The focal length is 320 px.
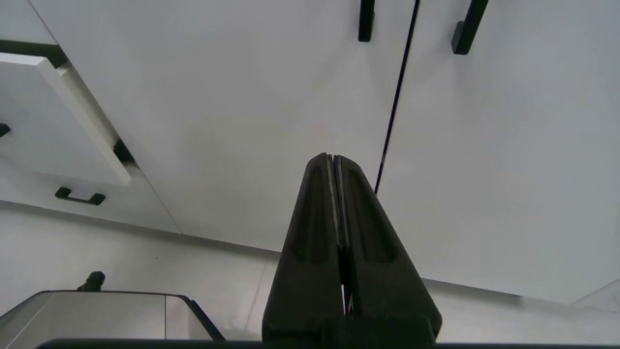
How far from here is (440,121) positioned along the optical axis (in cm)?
31.7

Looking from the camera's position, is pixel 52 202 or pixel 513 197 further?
pixel 52 202

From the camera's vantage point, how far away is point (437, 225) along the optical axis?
1.519ft

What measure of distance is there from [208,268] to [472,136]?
623 millimetres

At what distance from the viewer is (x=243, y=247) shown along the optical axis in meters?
0.75

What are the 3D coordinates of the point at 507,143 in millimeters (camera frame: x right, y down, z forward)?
(201, -32, 322)

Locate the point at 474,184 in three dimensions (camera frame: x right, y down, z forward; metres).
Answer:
(0.197, 0.011, 0.379)

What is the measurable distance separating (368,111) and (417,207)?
18.3 cm

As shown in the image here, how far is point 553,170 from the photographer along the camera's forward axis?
1.107ft

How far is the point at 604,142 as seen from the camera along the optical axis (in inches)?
11.77

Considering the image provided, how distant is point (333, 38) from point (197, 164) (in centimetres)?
28.3

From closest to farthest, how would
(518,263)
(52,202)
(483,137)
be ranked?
(483,137) < (518,263) < (52,202)

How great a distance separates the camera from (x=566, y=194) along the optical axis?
36.2 cm

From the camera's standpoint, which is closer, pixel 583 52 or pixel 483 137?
pixel 583 52

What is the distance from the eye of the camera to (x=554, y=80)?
0.26 metres

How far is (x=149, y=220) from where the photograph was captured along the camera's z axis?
661 millimetres

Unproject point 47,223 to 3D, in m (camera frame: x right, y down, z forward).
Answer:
(-0.689, 0.126, 0.815)

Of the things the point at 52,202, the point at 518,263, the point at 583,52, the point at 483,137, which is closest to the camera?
the point at 583,52

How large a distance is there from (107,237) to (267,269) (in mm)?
422

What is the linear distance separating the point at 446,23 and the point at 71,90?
416 millimetres

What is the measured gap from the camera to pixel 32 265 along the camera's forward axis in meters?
0.74
